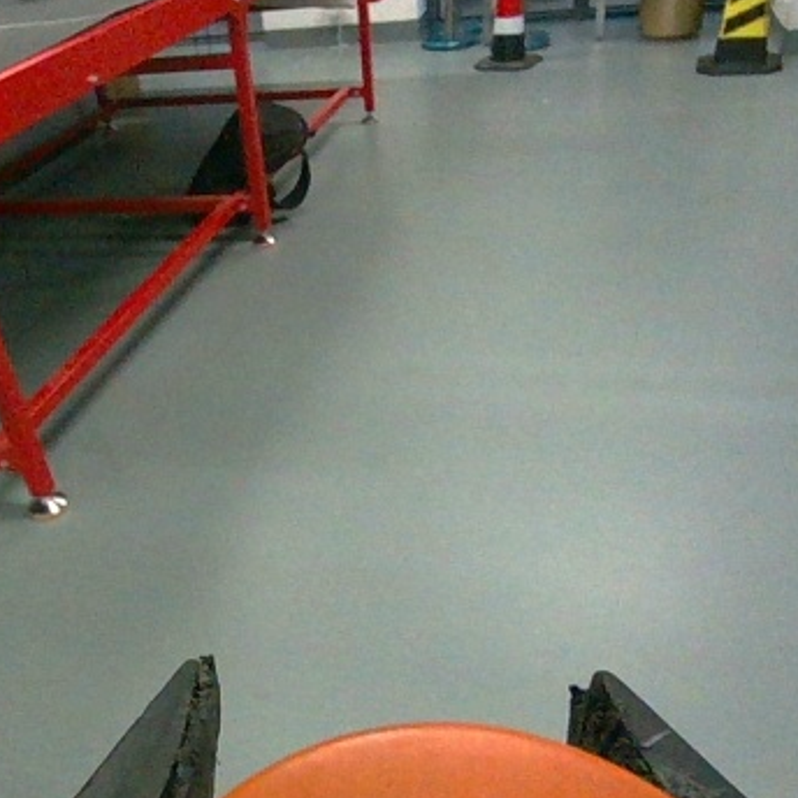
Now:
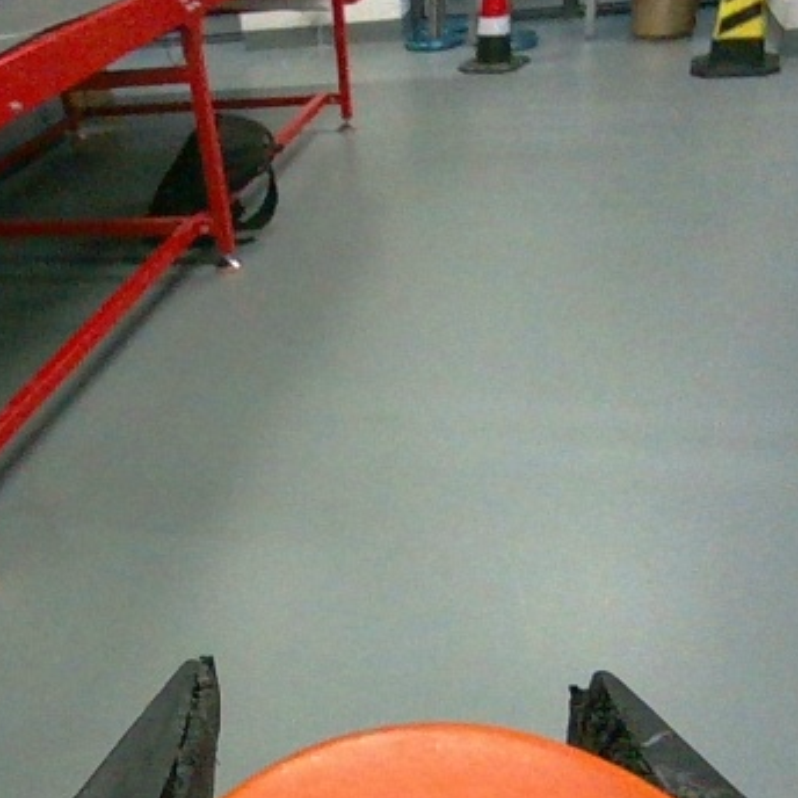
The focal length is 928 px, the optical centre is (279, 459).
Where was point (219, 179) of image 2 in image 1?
[258, 160]
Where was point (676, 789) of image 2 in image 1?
on the gripper
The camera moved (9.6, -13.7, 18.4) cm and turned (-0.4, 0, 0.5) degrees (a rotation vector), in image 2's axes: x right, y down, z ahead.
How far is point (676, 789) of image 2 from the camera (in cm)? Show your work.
Same point in image 1: it moves with the camera, so can't triangulate
Depth by eye ≈ 7.4 cm
